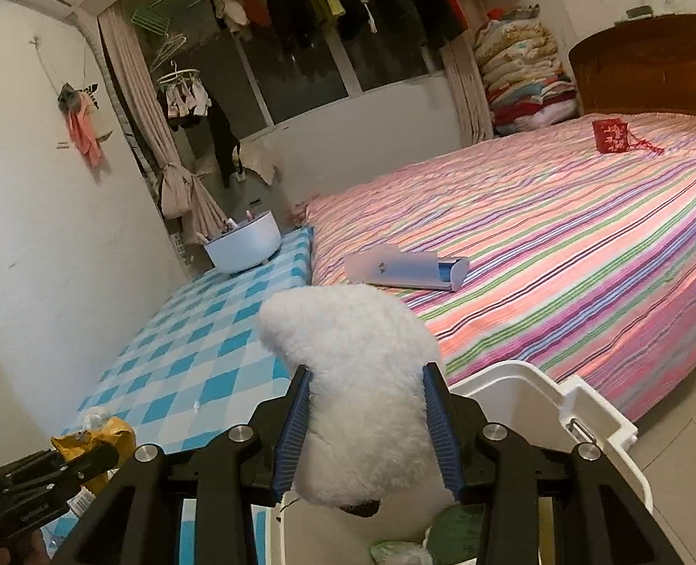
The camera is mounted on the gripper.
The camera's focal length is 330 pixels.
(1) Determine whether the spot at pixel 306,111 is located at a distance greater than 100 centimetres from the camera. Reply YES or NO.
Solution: YES
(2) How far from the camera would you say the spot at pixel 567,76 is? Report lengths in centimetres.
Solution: ~173.6 centimetres
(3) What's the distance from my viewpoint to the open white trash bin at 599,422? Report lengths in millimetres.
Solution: ~146 millimetres
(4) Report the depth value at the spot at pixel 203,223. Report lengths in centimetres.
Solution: ~180.3 centimetres
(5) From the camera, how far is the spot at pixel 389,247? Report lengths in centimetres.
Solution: ~38.8 centimetres
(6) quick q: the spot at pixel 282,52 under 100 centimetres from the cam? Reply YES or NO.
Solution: NO
